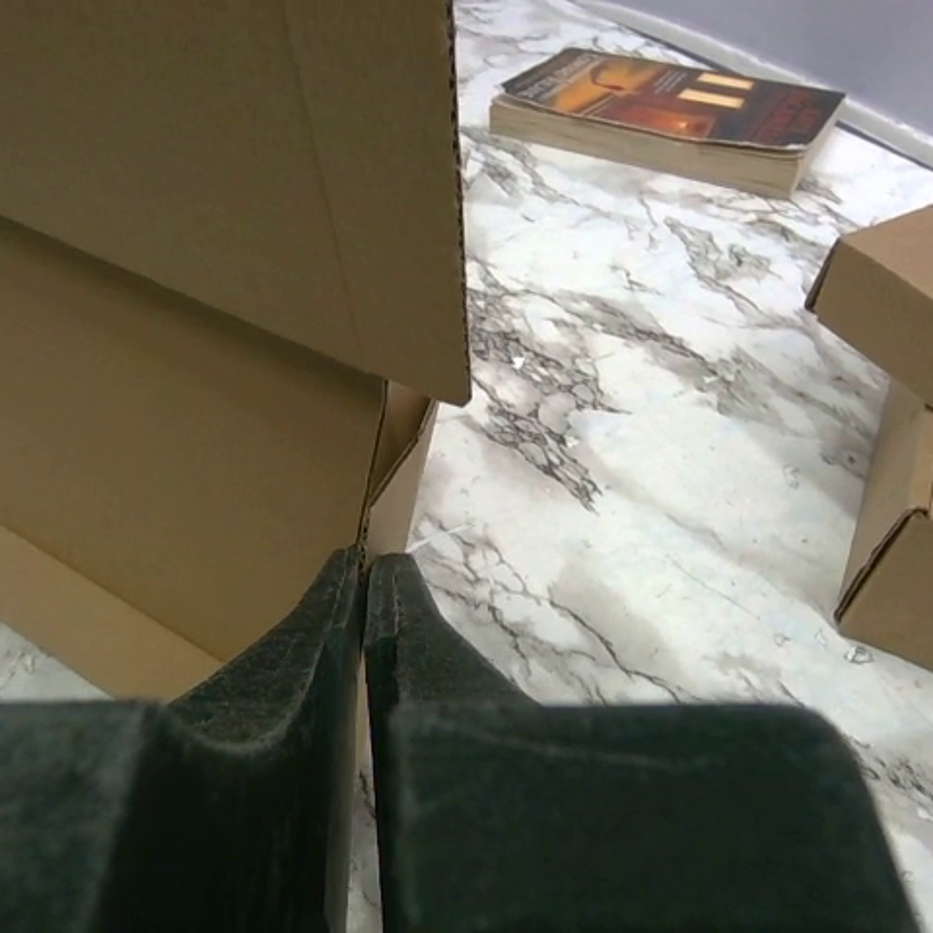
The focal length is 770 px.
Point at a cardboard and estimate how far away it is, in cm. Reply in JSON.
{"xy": [247, 154], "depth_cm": 13.2}
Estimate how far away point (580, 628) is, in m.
0.267
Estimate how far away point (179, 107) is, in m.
0.134
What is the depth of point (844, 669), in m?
0.250
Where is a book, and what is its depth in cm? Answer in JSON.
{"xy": [704, 125], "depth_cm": 46.5}
